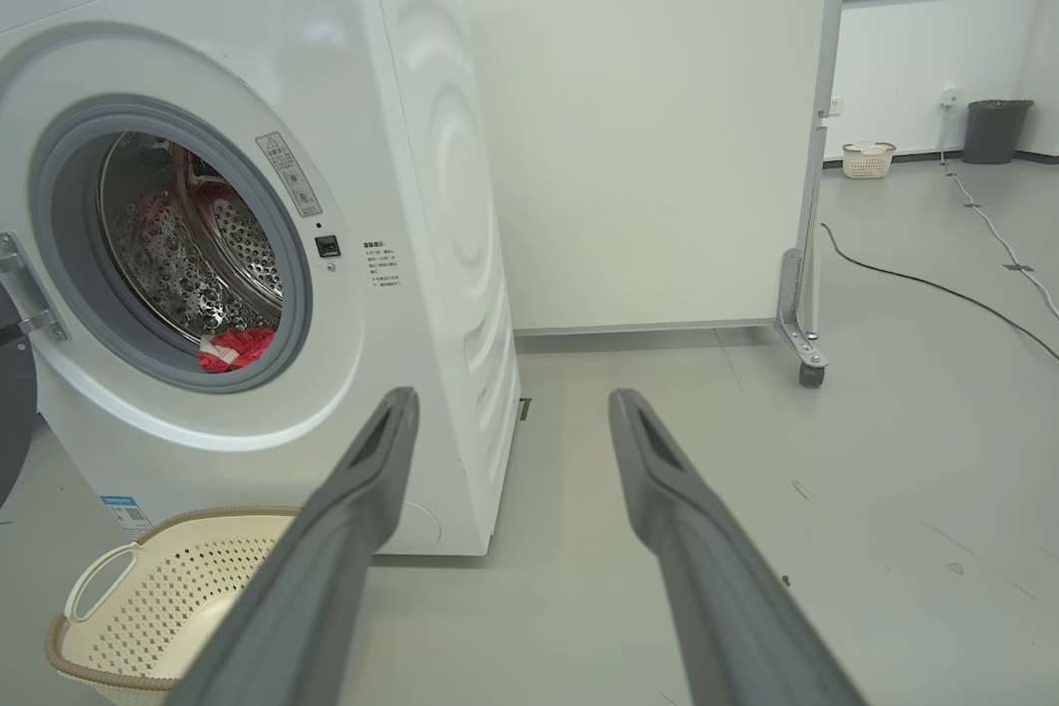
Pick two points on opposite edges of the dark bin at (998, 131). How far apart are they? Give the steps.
Actual size ≈ 24.5 cm
Edge pixels: (967, 128), (1019, 134)
Size in the image = √((1019 − 967)² + (134 − 128)²) = 52 px
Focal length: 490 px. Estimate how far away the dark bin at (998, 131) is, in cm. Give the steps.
Depth = focal length × actual size / size in the image = 490 × 24.5 / 52 = 230.9 cm
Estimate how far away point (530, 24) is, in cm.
85.0
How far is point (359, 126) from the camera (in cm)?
41.8
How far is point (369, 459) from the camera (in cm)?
9.3
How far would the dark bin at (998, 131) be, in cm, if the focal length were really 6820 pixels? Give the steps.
Depth = focal length × actual size / size in the image = 6820 × 24.5 / 52 = 3213.3 cm
